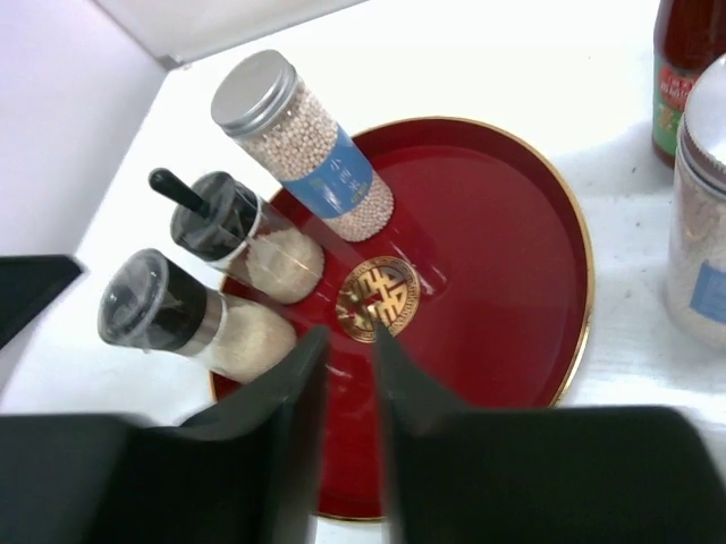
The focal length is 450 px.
Euclidean distance to the jar located at 266,108 from fingertips ... 16.4 cm.
gripper advance to level with the red tray located at 488,221 ... 15.3 cm.
the red tray located at 488,221 left/right from fingers ... Right 9.4 cm.
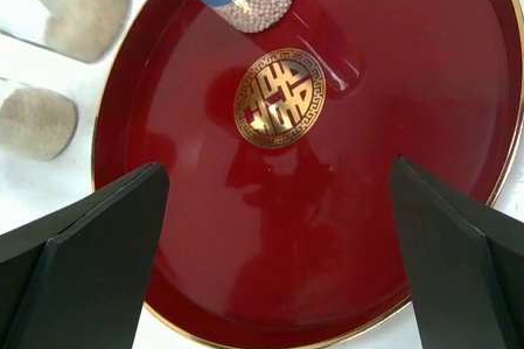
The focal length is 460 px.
Euclidean distance to the red tray located at 396,55 from fingertips ... 14.8 cm.
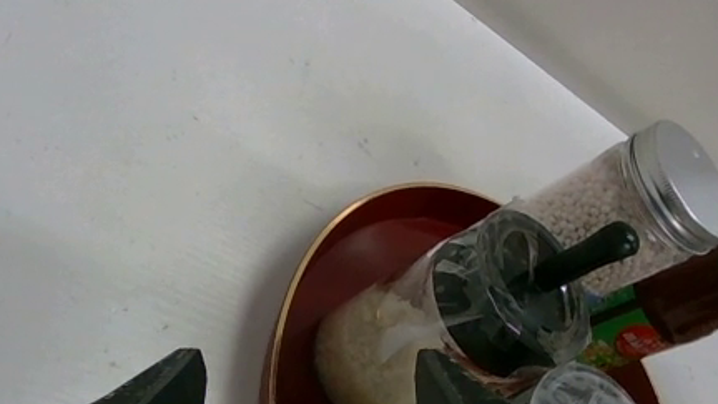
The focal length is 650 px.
Euclidean distance to the jar located at 657,182 from fingertips ... 17.9 cm.
